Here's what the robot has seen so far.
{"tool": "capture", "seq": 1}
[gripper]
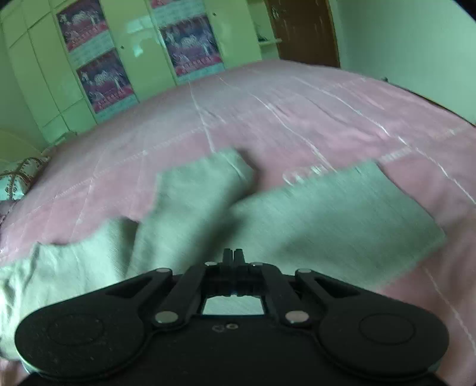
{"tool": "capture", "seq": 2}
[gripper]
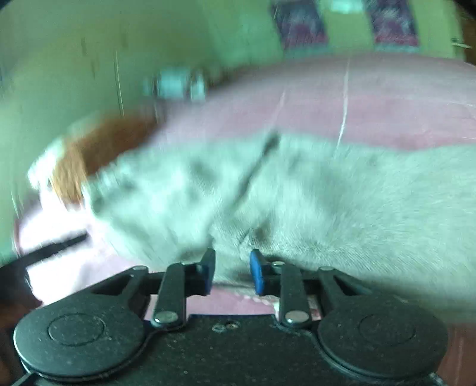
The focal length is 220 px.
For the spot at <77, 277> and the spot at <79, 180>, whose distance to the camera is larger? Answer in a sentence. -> Of the spot at <77, 277> and the spot at <79, 180>, the one with the larger depth is the spot at <79, 180>.
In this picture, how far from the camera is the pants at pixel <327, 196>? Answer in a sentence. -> The distance from the camera to the pants at pixel <327, 196> is 22.2 cm.
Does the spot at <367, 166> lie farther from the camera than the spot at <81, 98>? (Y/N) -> N
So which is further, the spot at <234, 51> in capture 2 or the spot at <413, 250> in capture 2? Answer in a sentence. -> Comparing how far the spot at <234, 51> in capture 2 and the spot at <413, 250> in capture 2 are from the camera, the farther is the spot at <234, 51> in capture 2.
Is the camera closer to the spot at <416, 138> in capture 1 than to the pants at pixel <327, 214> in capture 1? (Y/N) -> N
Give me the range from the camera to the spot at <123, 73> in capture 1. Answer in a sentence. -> The scene depth at the spot at <123, 73> in capture 1 is 142.5 cm.
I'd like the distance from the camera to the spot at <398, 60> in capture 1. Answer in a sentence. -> The spot at <398, 60> in capture 1 has a depth from the camera of 141.5 cm.
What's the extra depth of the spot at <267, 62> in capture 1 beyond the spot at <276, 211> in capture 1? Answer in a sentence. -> The spot at <267, 62> in capture 1 sits deeper in the scene than the spot at <276, 211> in capture 1, by 76.5 cm.
